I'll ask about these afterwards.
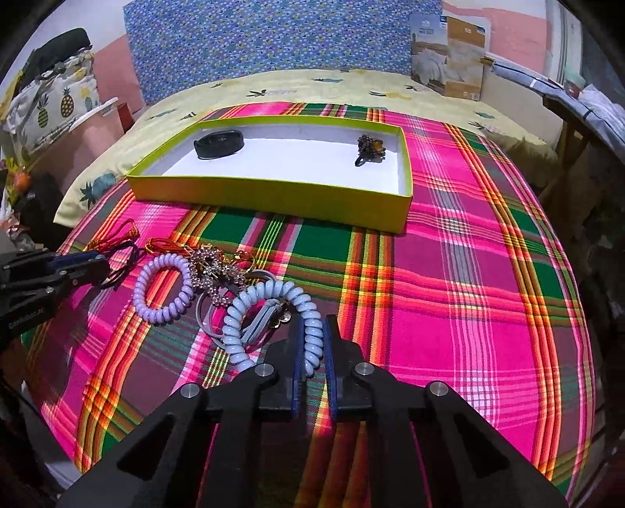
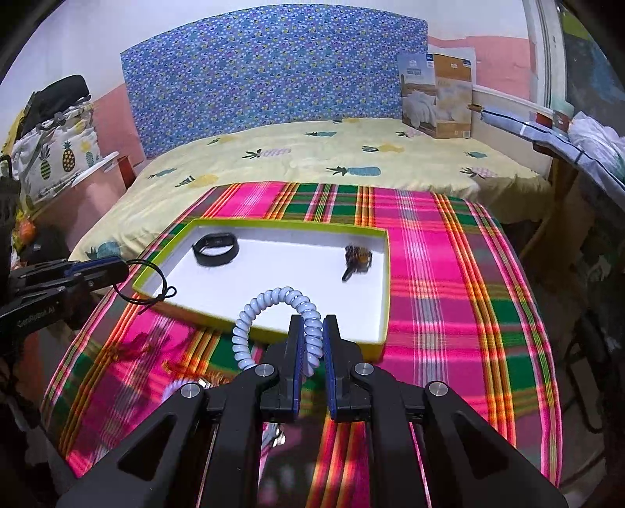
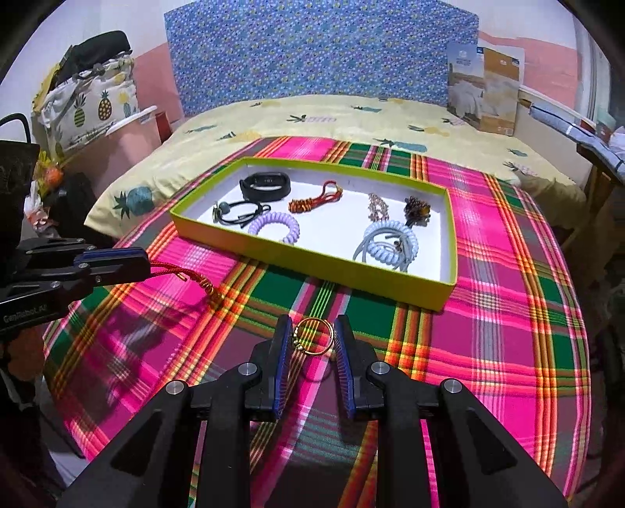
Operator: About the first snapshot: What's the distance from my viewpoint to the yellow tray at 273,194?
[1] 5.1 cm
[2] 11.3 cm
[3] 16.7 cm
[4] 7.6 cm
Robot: 3
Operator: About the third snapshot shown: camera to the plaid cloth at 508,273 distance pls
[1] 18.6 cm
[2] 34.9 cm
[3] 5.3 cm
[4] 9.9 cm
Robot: 1
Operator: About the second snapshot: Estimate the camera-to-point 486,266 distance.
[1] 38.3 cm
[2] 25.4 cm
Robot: 2
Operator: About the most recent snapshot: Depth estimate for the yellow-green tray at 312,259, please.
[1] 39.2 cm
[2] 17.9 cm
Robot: 2
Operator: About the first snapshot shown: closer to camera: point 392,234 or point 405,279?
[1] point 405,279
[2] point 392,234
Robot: 1
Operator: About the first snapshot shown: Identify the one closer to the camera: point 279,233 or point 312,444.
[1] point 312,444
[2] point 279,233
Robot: 1
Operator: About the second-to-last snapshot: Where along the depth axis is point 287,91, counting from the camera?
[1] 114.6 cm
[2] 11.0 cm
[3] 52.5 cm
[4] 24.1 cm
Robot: 1
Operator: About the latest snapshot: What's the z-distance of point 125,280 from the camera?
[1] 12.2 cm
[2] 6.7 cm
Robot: 1
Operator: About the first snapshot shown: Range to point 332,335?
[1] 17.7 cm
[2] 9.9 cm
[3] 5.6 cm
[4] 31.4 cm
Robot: 2
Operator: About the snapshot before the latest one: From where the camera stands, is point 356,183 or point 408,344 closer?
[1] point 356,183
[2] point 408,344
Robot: 2
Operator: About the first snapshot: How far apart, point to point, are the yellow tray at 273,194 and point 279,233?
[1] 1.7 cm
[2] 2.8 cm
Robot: 2
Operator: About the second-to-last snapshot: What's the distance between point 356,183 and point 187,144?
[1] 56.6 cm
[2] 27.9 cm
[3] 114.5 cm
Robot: 3
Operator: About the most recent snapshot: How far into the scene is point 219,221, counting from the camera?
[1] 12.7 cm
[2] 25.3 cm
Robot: 2
